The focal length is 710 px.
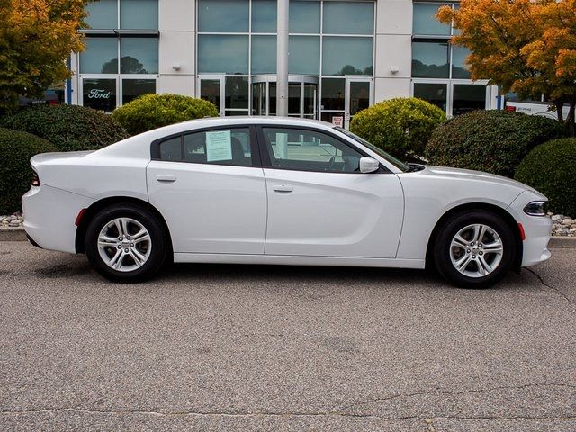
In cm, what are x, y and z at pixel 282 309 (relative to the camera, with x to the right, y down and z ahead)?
(-5, 78, 593)

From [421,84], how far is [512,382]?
21697 millimetres

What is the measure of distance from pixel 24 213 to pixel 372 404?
14.3ft

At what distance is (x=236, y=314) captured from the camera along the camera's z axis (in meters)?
5.74

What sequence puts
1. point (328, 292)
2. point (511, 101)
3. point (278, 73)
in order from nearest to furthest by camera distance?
point (328, 292) → point (278, 73) → point (511, 101)

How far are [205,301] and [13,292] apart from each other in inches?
70.3

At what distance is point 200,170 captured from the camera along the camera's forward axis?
6.64 m

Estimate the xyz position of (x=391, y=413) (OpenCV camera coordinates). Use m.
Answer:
(0.56, 1.07, 3.82)

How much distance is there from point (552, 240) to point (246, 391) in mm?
5923

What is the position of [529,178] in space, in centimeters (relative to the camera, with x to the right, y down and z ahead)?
(340, -53, 997)

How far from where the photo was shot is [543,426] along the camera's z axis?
12.1 ft

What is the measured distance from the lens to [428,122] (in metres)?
14.4

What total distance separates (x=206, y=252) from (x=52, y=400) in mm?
2822

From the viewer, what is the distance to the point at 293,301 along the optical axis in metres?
6.16

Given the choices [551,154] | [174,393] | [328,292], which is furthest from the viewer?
[551,154]

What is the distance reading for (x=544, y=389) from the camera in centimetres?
418

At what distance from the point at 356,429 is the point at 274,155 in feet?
11.7

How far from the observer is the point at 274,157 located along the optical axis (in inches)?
265

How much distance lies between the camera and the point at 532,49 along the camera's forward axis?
34.7 feet

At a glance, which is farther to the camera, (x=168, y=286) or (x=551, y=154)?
(x=551, y=154)

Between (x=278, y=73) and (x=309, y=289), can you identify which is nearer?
(x=309, y=289)

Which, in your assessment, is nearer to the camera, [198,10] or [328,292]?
[328,292]

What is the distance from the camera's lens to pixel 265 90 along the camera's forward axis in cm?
2369
